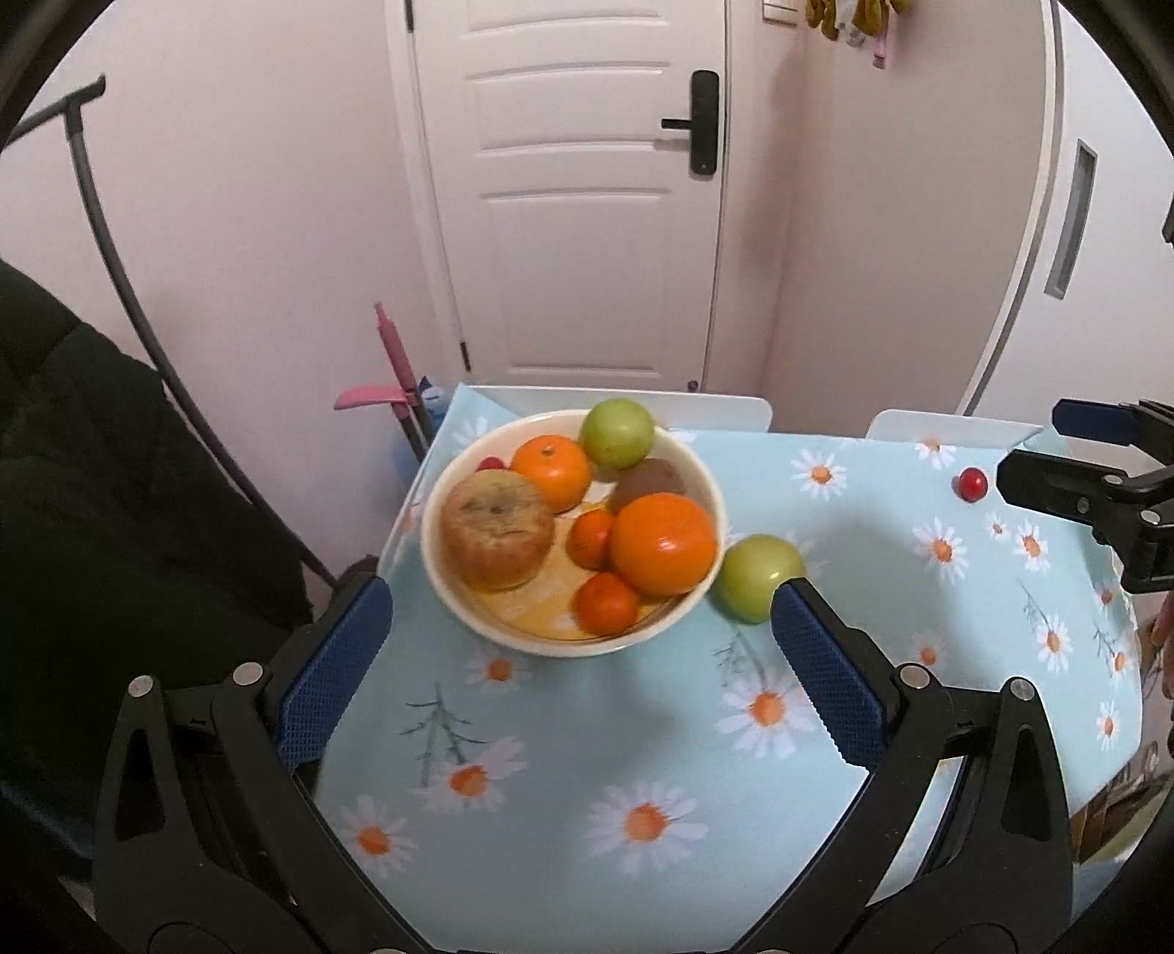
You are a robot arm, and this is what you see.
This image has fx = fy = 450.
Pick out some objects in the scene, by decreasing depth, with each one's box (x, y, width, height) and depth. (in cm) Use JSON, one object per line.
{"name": "white door", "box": [415, 0, 310, 390], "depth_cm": 108.9}
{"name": "pink plastic handle", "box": [334, 385, 75, 30], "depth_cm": 51.4}
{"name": "pink plastic handle", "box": [375, 302, 43, 102], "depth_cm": 45.0}
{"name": "cream bowl", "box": [420, 410, 308, 248], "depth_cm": 34.6}
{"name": "green fruit", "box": [579, 398, 76, 72], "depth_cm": 30.6}
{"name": "orange fruit", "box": [510, 435, 81, 79], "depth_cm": 30.0}
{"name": "brown kiwi", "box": [608, 458, 77, 55], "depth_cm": 29.6}
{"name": "orange fruit", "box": [566, 509, 49, 61], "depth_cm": 27.1}
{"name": "brown apple", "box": [440, 470, 115, 121], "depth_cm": 24.1}
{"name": "orange fruit", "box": [572, 572, 67, 64], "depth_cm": 23.8}
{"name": "green fruit", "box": [715, 534, 91, 89], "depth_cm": 23.7}
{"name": "orange fruit", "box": [610, 492, 108, 105], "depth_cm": 22.8}

